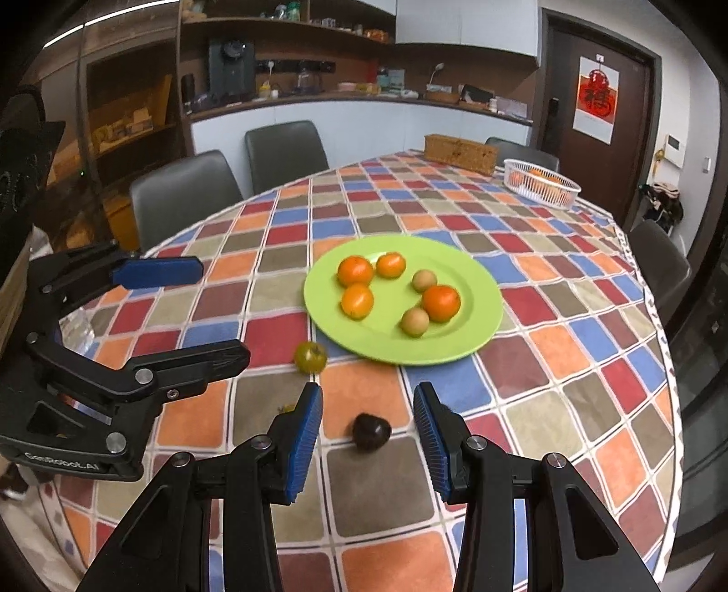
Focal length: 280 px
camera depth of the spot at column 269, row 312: 29 cm
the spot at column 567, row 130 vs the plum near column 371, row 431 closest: The plum near column 371, row 431
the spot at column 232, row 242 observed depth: 41 cm
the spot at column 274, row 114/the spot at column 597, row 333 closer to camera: The spot at column 597, row 333
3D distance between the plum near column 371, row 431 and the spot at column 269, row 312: 18 cm
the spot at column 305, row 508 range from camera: 15 cm
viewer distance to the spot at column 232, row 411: 20 cm
